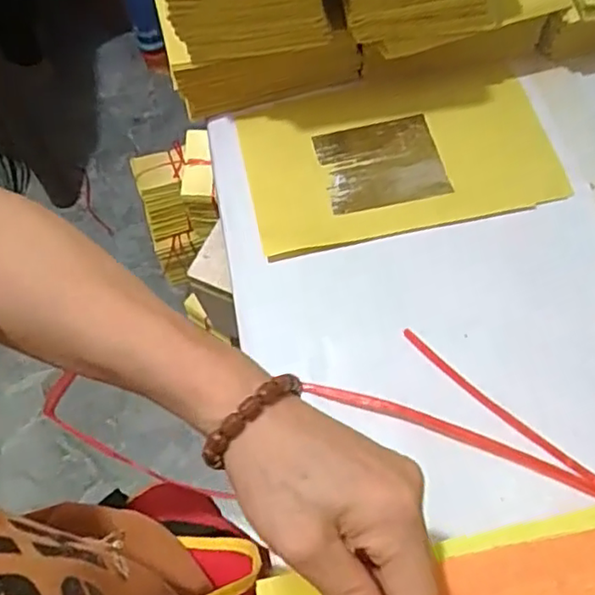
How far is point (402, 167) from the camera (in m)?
0.534
